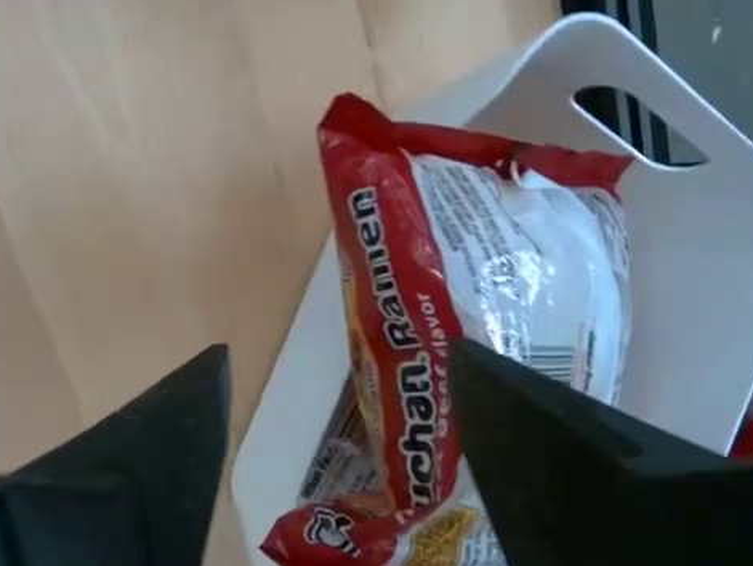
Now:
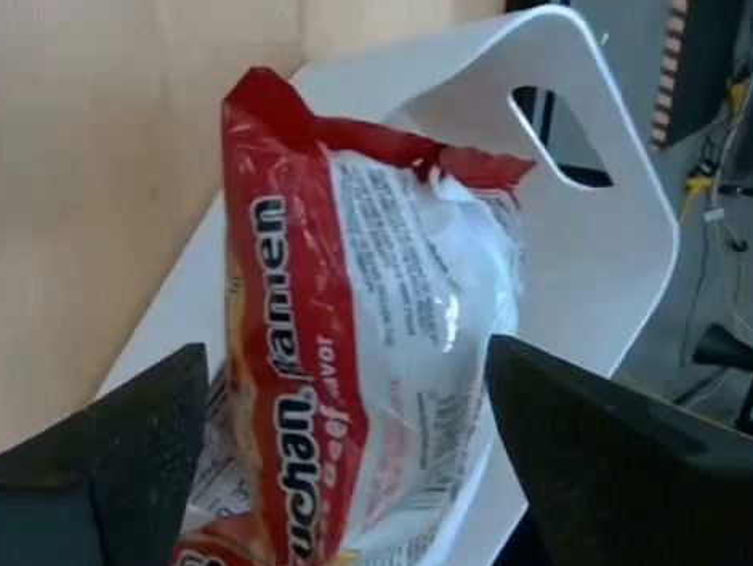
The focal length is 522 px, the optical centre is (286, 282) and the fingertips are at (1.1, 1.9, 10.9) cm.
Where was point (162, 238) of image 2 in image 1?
[291, 286]
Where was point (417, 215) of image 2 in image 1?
[496, 198]
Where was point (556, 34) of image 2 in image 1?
[595, 38]
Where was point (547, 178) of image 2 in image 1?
[641, 168]
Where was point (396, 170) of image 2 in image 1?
[475, 167]
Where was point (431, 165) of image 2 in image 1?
[510, 162]
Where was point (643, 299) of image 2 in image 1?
out of view
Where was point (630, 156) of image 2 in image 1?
[721, 132]
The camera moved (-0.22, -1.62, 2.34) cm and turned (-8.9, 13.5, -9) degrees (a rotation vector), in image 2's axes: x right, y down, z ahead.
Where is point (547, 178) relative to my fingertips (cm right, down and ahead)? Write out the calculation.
Same point in image 1: (641, 168)
Lens distortion: small, but the parallax is too slight for a reliable depth
Depth ≈ 17.8 cm
Right of the camera = (x - centre x) × depth / focal length = (547 - 286) × 17.8 / 522 = 8.9 cm
Down from the camera = (y - centre y) × depth / focal length = (178 - 282) × 17.8 / 522 = -3.5 cm
From the fingertips = (right, down, depth) - fingertips = (8.9, -3.5, 17.8) - (1.1, 1.9, 10.9) = (7.8, -5.4, 6.9) cm
Is that point where the fingertips would close? no
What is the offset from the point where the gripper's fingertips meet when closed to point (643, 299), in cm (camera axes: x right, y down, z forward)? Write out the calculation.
Same point in image 1: out of view, so can't triangulate
Depth ≈ 18.3 cm
Right of the camera ≈ 12.7 cm
Down from the camera ≈ 0.6 cm
From the fingertips = (right, down, depth) - fingertips = (12.7, 0.6, 18.3) - (1.1, 1.9, 10.9) = (11.6, -1.3, 7.4) cm
Is that point where the fingertips would close? no
